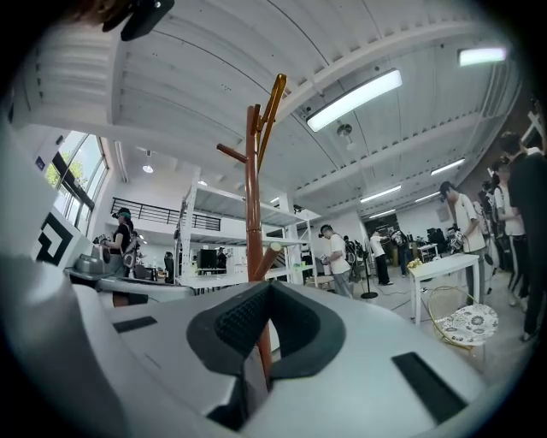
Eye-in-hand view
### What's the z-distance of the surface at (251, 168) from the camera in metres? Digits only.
0.30

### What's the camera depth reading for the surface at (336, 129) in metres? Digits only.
1.69

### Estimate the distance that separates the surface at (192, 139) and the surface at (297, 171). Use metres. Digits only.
2.10

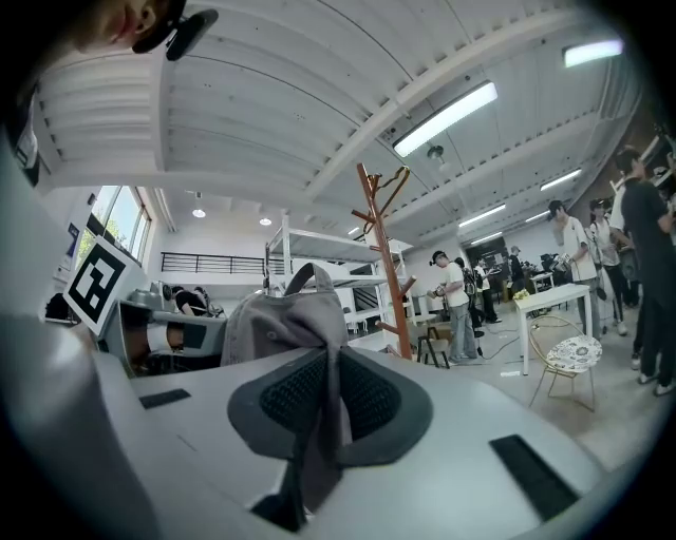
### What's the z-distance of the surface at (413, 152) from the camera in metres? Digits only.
1.79

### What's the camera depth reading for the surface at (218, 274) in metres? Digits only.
5.62

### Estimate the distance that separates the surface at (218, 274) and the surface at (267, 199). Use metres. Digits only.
5.39

